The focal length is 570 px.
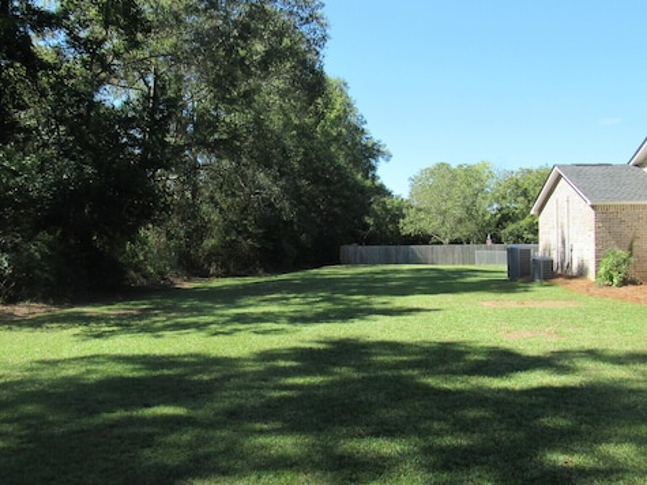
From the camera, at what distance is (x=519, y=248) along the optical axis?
68.4 ft

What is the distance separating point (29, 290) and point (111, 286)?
10.8 ft

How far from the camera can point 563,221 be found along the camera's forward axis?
20561 mm

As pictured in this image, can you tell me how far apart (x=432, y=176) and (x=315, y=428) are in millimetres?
60010

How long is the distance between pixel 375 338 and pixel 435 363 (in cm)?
202

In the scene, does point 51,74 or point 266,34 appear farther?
point 266,34

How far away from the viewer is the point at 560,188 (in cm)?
2094

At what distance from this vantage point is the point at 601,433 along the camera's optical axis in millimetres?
4144

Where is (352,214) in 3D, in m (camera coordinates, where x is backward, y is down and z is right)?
(-41.53, -2.02, 2.12)

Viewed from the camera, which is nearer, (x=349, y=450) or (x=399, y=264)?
(x=349, y=450)

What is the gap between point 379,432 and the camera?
4355 mm

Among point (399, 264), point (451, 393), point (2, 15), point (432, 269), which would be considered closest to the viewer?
point (451, 393)

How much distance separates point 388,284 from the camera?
2062 centimetres

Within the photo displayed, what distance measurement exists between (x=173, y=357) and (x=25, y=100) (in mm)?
12472

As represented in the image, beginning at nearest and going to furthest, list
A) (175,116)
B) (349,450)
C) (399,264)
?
(349,450)
(175,116)
(399,264)

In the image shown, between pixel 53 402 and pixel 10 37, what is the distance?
12.3 metres

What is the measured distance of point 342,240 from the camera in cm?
4276

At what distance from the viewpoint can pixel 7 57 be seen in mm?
14921

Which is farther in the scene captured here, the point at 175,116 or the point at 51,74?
the point at 175,116

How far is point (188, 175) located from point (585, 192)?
54.2 ft

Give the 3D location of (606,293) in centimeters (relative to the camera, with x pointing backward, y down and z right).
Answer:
(-1443, 134, 741)

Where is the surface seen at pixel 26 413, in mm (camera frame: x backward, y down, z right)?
(-5170, 1522, -2630)

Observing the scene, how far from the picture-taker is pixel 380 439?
13.8 feet
